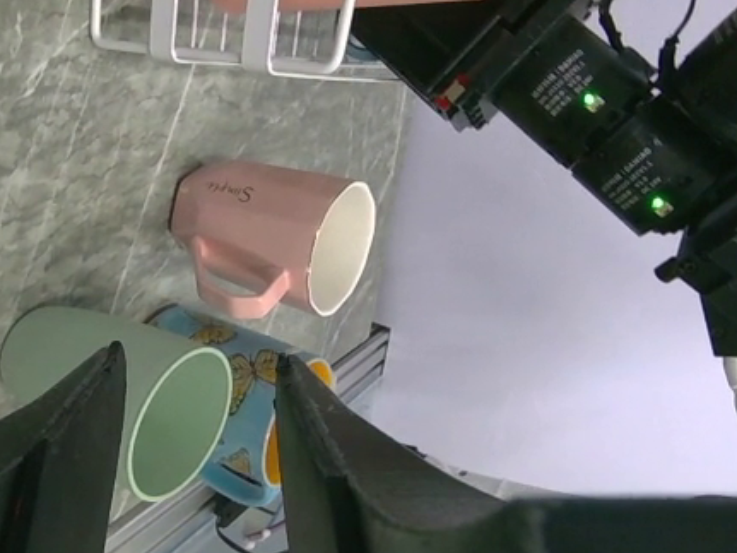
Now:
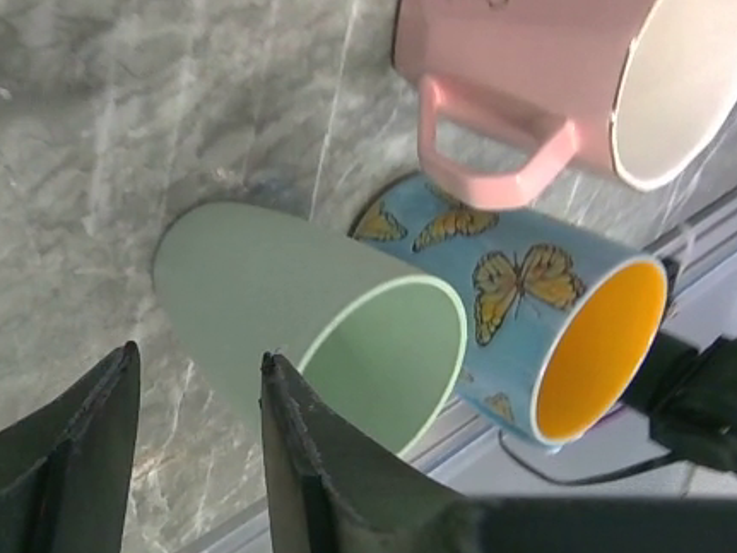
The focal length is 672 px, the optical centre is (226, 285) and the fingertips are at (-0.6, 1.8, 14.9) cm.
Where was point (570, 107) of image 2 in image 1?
[285, 262]
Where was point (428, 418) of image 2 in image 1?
[193, 472]
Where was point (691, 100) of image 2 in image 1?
[341, 270]
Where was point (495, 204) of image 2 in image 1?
[246, 315]
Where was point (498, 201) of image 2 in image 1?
[248, 313]
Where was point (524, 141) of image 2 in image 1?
[256, 281]
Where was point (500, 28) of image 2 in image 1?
[244, 213]
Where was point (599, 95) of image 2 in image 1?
[301, 257]
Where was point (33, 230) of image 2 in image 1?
out of view
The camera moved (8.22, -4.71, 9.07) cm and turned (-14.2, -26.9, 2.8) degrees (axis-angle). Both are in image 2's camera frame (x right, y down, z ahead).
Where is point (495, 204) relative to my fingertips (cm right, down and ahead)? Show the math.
In image 1: (246, 315)
Lens distortion: small
Without the rotation = (246, 315) rotated by (14.2, 26.9, -2.8) degrees = (596, 125)
Shift in x = 596 - 495 = 101 px
Pixels from centre = 596 - 226 = 370 px
Depth = (focal length * move right - pixels from centre * move ahead) / shift = (672 * 8.22 - 370 * 9.07) / 101 = (5523.84 - 3355.9) / 101 = 2167.94 / 101 = 21.5 cm
Right of the camera = (x - centre x) * depth / focal length = (495 - 226) * 21.5 / 672 = 8.6 cm
Down from the camera = (y - centre y) * depth / focal length = (204 - 285) * 21.5 / 672 = -2.6 cm
From the fingertips = (right, down, depth) - fingertips = (8.6, -2.6, 21.5) - (-0.6, 1.8, 14.9) = (9.2, -4.4, 6.6) cm
If I closed now, would that point be between the fingertips? no
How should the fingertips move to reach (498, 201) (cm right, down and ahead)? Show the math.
In image 1: (248, 313)
Lens distortion: small
Without the rotation = (248, 313) rotated by (14.2, 26.9, -2.8) degrees = (599, 123)
Shift in x = 599 - 498 = 101 px
Pixels from centre = 599 - 226 = 373 px
Depth = (focal length * move right - pixels from centre * move ahead) / shift = (672 * 8.22 - 373 * 9.07) / 101 = (5523.84 - 3383.11) / 101 = 2140.73 / 101 = 21.2 cm
Right of the camera = (x - centre x) * depth / focal length = (498 - 226) * 21.2 / 672 = 8.6 cm
Down from the camera = (y - centre y) * depth / focal length = (201 - 285) * 21.2 / 672 = -2.6 cm
From the fingertips = (right, down, depth) - fingertips = (8.6, -2.6, 21.2) - (-0.6, 1.8, 14.9) = (9.2, -4.4, 6.3) cm
If I closed now, would that point be between the fingertips? no
